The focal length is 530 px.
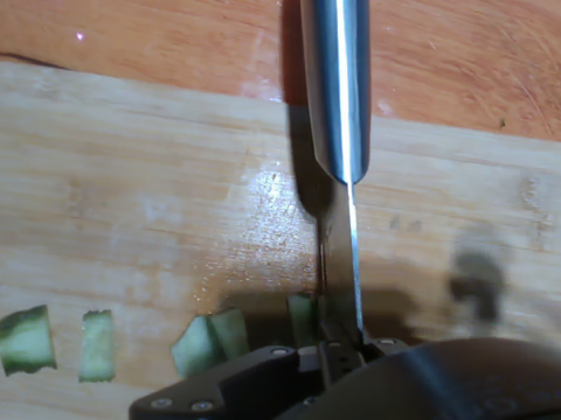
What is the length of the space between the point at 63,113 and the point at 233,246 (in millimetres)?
109

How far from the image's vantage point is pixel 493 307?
26.2cm

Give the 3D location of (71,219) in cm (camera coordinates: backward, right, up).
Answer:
(-25.9, -10.4, -0.5)

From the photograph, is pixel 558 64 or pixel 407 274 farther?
pixel 558 64

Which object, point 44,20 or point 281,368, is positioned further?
point 44,20

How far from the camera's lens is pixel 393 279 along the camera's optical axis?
26.1 cm

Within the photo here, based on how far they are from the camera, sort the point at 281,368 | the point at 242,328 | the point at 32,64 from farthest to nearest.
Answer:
the point at 32,64
the point at 242,328
the point at 281,368

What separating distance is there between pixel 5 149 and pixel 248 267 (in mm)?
136

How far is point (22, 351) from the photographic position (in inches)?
10.02

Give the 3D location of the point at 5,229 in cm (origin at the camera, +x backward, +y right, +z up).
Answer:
(-25.8, -13.7, -1.0)

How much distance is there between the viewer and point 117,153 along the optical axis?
0.857 feet

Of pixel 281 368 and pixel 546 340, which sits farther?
pixel 546 340

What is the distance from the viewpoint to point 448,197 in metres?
0.263

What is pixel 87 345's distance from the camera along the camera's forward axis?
0.256 meters

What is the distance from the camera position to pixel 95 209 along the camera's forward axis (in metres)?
0.260

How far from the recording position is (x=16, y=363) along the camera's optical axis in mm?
255

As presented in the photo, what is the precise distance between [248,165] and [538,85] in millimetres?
156

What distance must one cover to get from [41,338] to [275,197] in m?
0.135

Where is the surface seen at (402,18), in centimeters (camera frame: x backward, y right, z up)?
(-28.4, 6.4, 10.1)

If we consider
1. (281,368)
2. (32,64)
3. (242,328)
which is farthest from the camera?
(32,64)

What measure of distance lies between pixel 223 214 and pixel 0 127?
0.121 meters

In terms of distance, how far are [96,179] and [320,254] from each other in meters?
0.118

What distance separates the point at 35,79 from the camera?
262 mm
